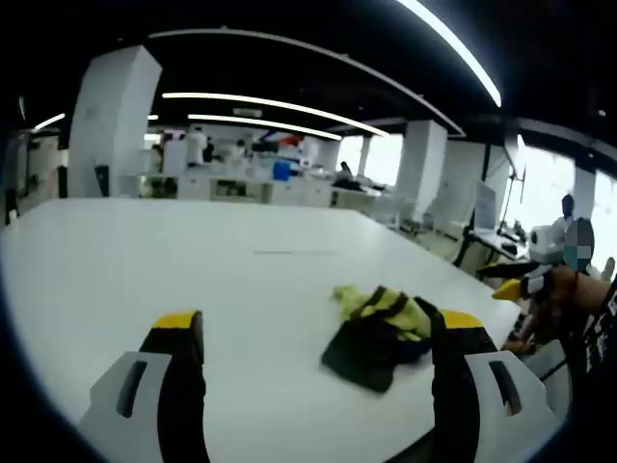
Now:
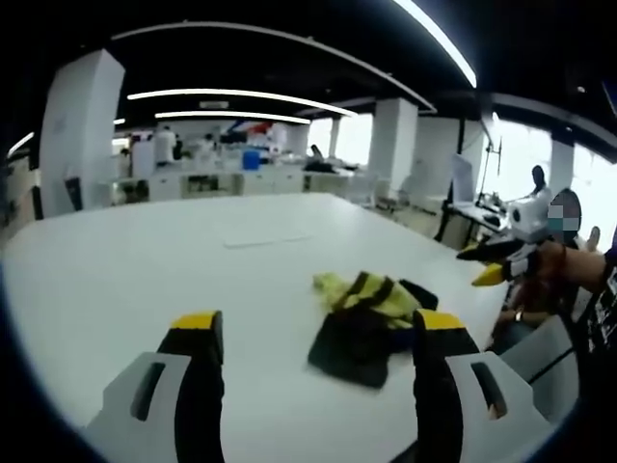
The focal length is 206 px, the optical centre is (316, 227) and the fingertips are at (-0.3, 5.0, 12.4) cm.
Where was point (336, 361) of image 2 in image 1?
[348, 365]
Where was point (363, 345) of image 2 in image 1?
[374, 353]
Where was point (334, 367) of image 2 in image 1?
[345, 371]
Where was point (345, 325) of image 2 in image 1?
[359, 333]
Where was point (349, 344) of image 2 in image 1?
[361, 351]
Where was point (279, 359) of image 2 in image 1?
[293, 359]
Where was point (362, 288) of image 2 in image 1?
[379, 301]
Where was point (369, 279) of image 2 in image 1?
[386, 293]
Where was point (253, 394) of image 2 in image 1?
[263, 389]
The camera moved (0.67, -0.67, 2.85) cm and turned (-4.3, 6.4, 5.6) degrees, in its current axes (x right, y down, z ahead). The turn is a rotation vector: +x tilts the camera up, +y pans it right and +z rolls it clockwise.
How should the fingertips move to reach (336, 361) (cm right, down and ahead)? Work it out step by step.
In image 1: (348, 365)
Lens distortion: too large to triangulate
Depth by eye ≈ 22.9 cm
Right of the camera ≈ 2.7 cm
Down from the camera ≈ 17.7 cm
Offset = (right, down, depth) − fingertips = (2.7, 17.7, 22.9) − (-0.3, 5.0, 12.4) = (3.0, 12.7, 10.5) cm
Would closing now pinch that exact spot? no
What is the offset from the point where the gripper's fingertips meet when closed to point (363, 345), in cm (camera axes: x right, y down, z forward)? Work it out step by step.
In image 1: (374, 353)
Lens distortion: too large to triangulate
Depth by eye ≈ 24.3 cm
Right of the camera ≈ 6.4 cm
Down from the camera ≈ 16.1 cm
Offset = (right, down, depth) − fingertips = (6.4, 16.1, 24.3) − (-0.3, 5.0, 12.4) = (6.7, 11.1, 11.9) cm
Would closing now pinch that exact spot? no
